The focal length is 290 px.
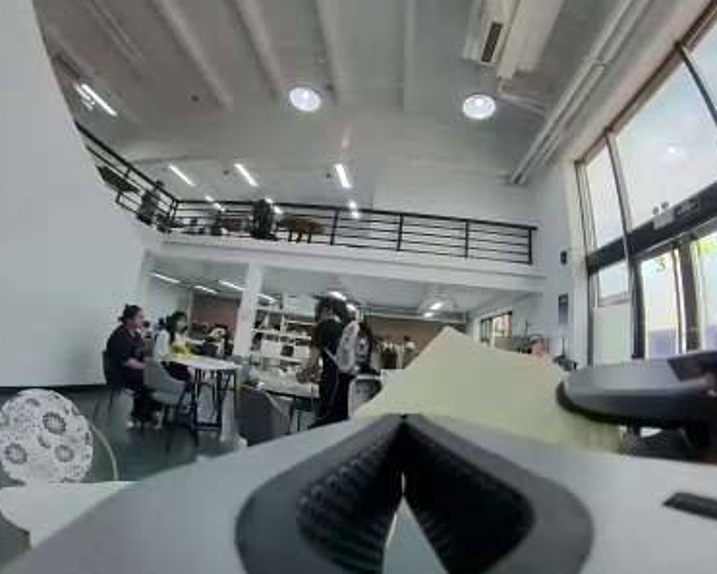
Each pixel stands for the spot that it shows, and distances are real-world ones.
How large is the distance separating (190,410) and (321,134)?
518.5 cm

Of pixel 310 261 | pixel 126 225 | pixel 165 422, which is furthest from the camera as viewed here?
pixel 310 261

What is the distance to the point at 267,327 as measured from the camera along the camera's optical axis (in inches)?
217.30

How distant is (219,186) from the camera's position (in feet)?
20.856

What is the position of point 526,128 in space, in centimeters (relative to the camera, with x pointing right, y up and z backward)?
(321.0, 308.8, -462.9)

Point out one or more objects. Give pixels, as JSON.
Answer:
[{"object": "bread", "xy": [476, 383]}]

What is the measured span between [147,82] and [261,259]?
449.3 centimetres

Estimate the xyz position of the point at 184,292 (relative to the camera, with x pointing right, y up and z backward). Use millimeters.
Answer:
(-4440, -173, -6973)

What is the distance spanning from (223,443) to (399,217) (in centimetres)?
453.8

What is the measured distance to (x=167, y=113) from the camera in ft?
18.054

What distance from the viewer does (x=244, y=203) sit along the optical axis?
19.504 feet

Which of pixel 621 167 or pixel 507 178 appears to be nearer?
pixel 621 167

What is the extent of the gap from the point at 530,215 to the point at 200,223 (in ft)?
23.011

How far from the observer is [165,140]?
5551mm

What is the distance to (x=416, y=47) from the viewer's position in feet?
12.133

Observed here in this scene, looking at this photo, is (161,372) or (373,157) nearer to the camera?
(161,372)

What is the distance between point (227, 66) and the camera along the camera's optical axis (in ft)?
14.665

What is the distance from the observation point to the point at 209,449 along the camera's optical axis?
246.7 centimetres
